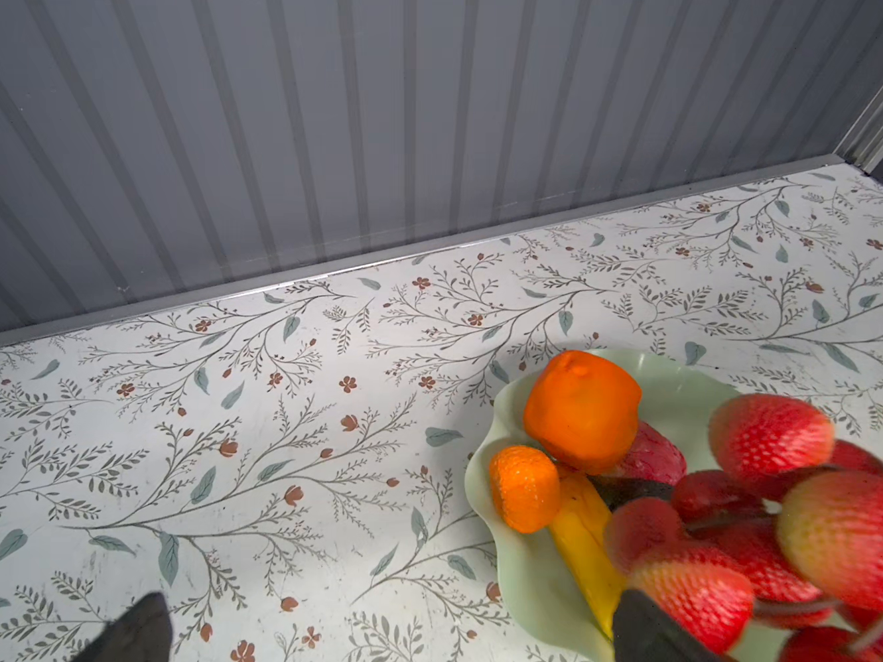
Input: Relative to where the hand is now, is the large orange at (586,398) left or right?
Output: Right
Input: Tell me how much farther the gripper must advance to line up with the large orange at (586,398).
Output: 18.1 cm
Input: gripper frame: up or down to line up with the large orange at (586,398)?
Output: Down
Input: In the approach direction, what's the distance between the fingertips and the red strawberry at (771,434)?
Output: 7.6 cm
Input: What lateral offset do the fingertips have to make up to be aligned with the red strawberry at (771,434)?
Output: Right 14.6 cm
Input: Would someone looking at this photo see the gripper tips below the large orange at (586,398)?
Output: Yes
